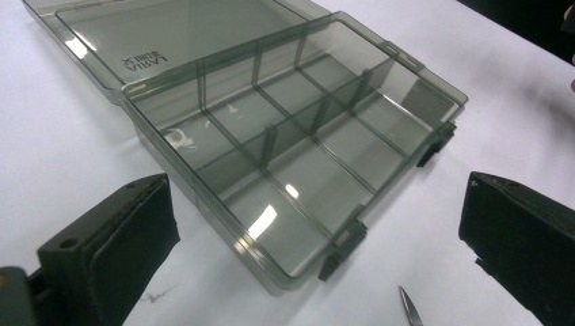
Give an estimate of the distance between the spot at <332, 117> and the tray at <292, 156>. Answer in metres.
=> Looks like 0.050 metres.
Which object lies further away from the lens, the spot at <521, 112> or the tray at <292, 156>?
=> It would be the spot at <521, 112>.
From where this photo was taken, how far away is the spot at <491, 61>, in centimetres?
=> Depth: 35.6 centimetres.
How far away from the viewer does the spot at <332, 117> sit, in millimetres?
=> I'd say 226 millimetres.
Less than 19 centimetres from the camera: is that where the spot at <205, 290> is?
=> Yes.
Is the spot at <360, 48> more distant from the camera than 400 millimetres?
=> No.
